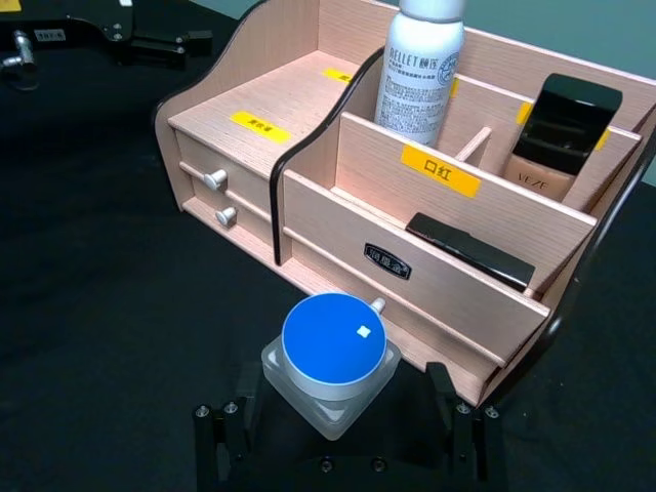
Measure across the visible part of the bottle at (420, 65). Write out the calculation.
Real size ≈ 4.1 cm
Edges: (385, 56), (453, 75)
Size in the image = √((453 − 385)² + (75 − 56)²) = 71 px
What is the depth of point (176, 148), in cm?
30.5
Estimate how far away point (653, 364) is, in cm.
26.4
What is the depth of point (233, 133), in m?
0.279
